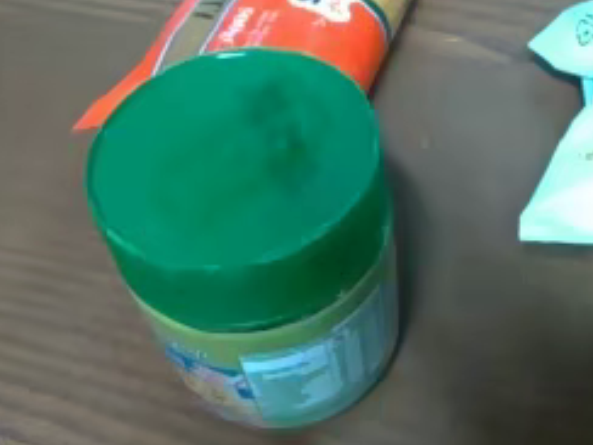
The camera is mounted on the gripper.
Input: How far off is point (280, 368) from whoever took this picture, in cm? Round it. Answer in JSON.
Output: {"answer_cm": 19}
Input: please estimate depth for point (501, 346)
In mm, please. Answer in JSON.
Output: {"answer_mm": 227}
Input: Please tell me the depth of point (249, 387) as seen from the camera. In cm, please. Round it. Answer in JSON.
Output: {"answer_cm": 19}
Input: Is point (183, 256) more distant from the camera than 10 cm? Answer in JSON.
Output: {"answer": true}
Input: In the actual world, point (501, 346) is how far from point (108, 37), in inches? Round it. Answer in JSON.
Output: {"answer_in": 8}
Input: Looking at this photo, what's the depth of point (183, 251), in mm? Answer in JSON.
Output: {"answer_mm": 160}
